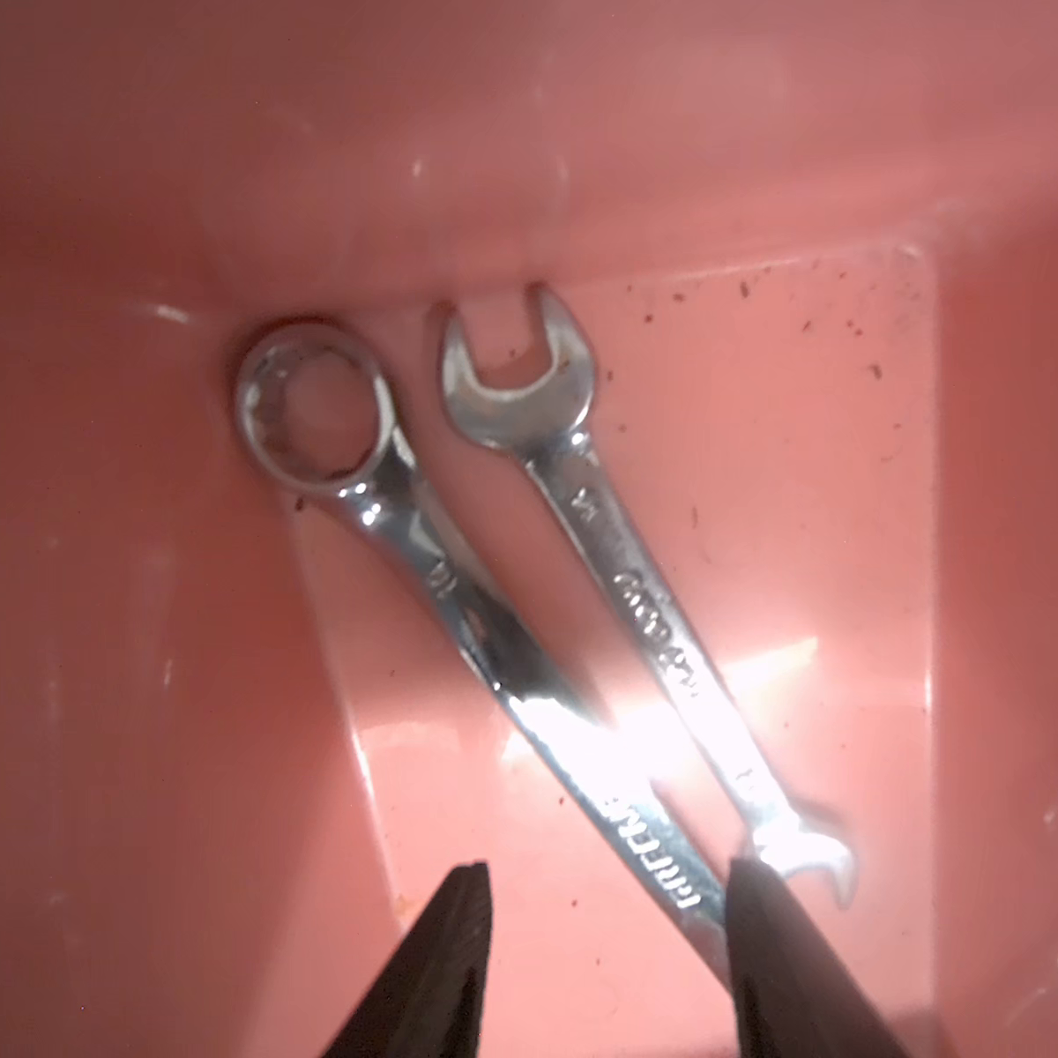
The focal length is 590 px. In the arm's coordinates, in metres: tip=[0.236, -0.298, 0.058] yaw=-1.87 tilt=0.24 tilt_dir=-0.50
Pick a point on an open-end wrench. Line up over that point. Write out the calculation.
Open-end wrench: pixel (642, 587)
Spot straight below the gripper: (610, 735)
Error right in the picture ≈ 0.007 m
Error up in the picture ≈ 0.031 m
Picture right, in the arm's axes = (cos(yaw), sin(yaw)) = (cos(-1.87), sin(-1.87)) = (-0.295, -0.956)
Picture up, in the arm's axes = (-sin(yaw), cos(yaw)) = (0.956, -0.295)
Move = error right × picture right + error up × picture up = 0.007 × (-0.295, -0.956) + 0.031 × (0.956, -0.295) = (0.028, -0.016) m
Target = tip + move = (0.236, -0.298) + (0.028, -0.016) = (0.264, -0.314) m
Distance to move = √(0.028² + (-0.016)²) = 0.032 m
Lined up already (within 0.02 m)? 0.032 ≥ 0.02, so no
